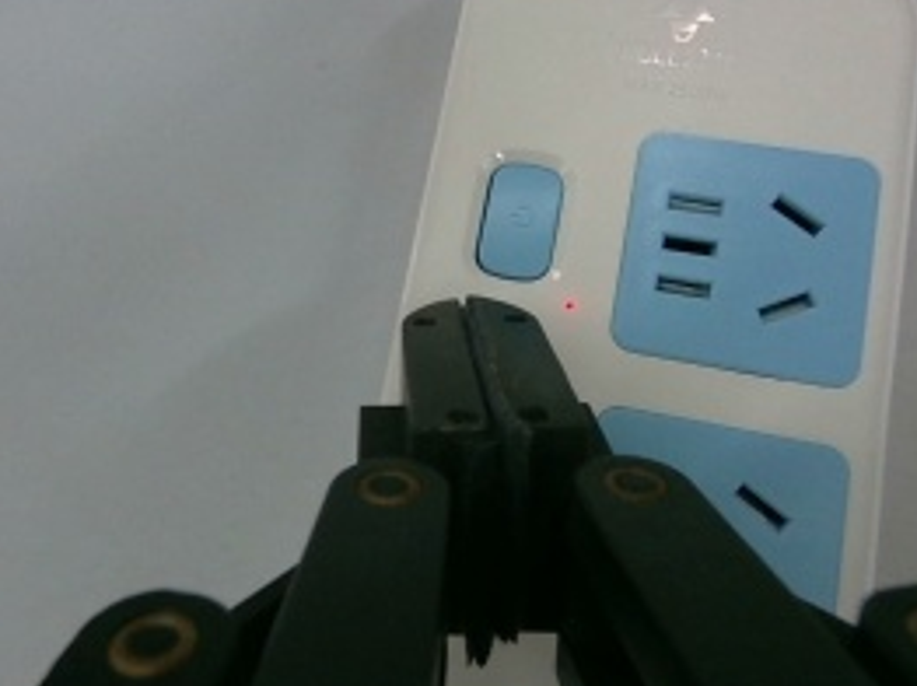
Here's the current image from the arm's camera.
[request] Would pushing the power strip to the left, as seen from the camera, move it toward the blue switch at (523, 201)?
[reply] Yes
[request] To bring the power strip to the middle of the view, should the viewport pan right or left?
[reply] Right
